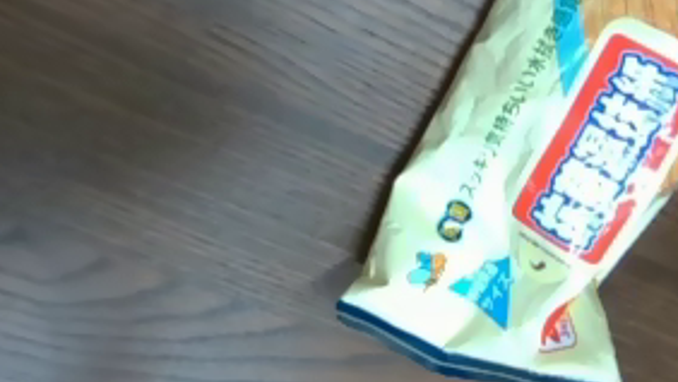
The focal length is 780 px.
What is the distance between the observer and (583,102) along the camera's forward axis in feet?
1.089

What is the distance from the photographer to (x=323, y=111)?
336 mm

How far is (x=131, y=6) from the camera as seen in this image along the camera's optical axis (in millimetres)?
312

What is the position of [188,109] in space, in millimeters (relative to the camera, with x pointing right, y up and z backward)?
(-63, 34, -326)

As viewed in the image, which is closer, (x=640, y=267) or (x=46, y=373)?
(x=46, y=373)

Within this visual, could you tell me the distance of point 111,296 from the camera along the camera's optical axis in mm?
343

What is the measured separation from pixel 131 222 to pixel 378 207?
10.9 centimetres

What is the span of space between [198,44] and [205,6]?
0.016 m

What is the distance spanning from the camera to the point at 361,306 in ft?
1.127

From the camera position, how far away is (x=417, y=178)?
0.339 m

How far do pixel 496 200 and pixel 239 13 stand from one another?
13.4 cm

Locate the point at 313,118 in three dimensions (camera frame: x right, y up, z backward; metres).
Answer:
(-0.011, 0.031, -0.337)

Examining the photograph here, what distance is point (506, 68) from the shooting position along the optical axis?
0.335m

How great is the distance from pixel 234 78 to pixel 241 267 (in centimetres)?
8.5

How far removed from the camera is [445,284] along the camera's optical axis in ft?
1.133

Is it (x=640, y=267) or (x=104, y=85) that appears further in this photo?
(x=640, y=267)

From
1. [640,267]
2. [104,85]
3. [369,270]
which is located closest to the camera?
[104,85]

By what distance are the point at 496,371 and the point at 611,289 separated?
7.4 cm

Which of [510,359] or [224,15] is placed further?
[510,359]

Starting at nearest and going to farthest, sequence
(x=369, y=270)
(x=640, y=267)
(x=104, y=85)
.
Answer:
(x=104, y=85)
(x=369, y=270)
(x=640, y=267)

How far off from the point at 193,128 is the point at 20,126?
0.233 ft

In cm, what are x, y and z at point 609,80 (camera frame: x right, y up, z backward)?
(11.1, 4.5, -33.0)

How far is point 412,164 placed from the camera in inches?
13.40
